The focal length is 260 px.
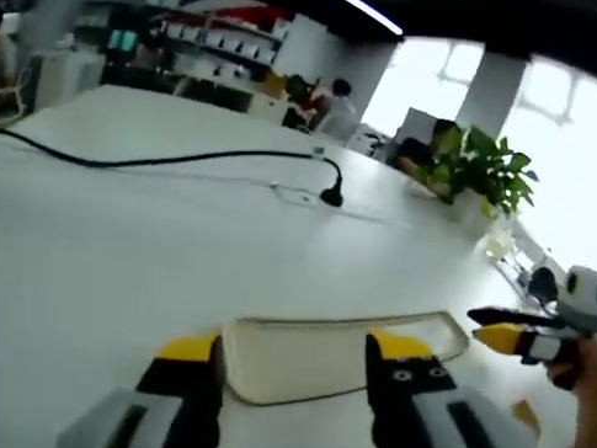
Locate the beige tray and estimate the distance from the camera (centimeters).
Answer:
(326, 356), 15.0 centimeters

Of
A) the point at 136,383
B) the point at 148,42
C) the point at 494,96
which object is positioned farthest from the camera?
the point at 148,42

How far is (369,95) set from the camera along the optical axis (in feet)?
12.38

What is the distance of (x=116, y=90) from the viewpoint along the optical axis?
0.53 m

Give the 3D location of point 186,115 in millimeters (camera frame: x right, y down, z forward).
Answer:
(-262, -254, 524)

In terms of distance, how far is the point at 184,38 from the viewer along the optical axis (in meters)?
3.20

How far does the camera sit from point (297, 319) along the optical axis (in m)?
0.16

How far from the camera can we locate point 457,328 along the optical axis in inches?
8.89

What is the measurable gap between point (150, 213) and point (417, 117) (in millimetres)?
3047

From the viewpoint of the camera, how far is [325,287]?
211 mm

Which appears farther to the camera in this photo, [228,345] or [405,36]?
[405,36]

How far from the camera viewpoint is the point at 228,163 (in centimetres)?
36.4

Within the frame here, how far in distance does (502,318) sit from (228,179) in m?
0.37

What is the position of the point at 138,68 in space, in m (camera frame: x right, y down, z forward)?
(-2.305, -2.240, 2.674)

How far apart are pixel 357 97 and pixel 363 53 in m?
1.02

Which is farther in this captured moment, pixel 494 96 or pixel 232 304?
pixel 494 96

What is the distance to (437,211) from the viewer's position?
2.536 feet

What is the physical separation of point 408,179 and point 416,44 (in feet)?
10.96
